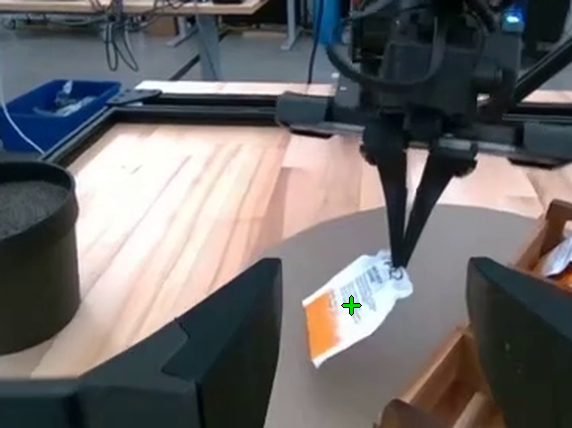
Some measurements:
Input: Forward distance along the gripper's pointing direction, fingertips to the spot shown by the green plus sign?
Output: ~180 millimeters.
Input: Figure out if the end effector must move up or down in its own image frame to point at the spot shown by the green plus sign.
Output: Down.
